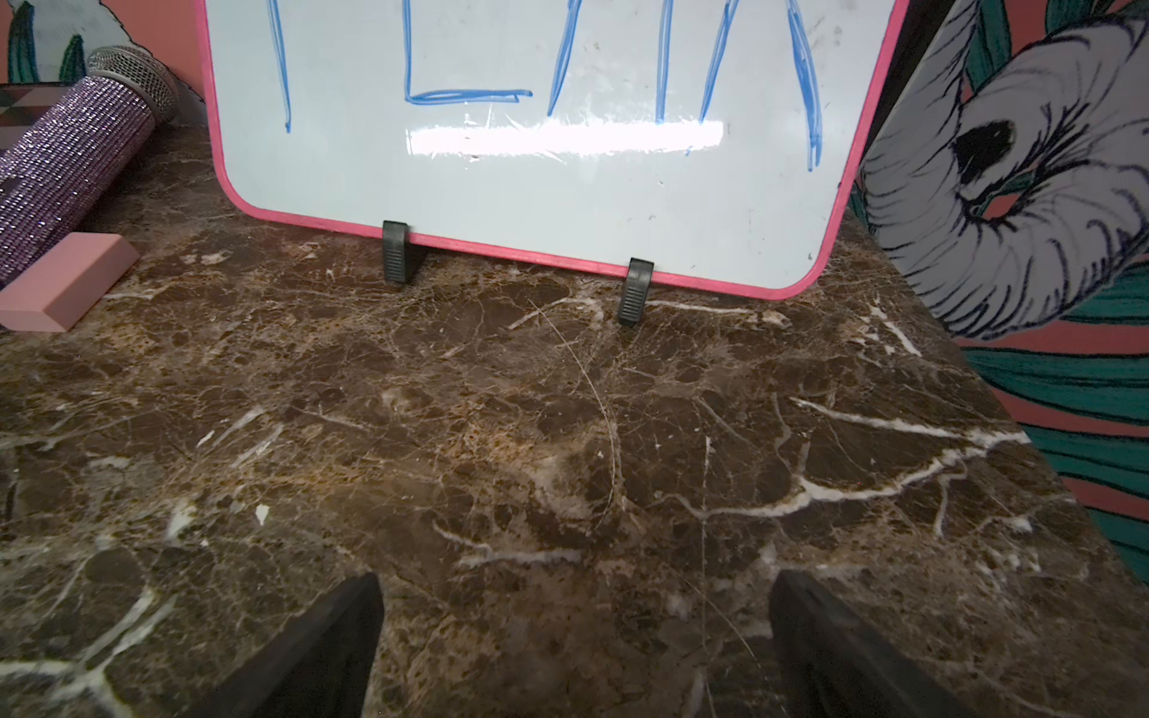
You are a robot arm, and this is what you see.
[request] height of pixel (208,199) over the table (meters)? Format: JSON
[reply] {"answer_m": 0.000}
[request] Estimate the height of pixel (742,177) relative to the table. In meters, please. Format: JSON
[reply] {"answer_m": 0.068}
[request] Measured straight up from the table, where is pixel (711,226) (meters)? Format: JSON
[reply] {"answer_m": 0.048}
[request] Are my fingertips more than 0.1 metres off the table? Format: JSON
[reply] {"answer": false}
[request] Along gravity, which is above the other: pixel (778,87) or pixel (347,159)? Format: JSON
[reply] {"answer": "pixel (778,87)"}
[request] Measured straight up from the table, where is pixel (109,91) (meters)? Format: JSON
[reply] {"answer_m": 0.039}
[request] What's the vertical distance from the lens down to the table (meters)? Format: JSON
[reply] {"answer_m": 0.167}
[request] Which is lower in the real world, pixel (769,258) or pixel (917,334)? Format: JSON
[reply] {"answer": "pixel (917,334)"}
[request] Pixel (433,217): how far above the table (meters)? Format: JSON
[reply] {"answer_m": 0.032}
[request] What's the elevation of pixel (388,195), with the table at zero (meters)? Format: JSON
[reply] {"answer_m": 0.039}
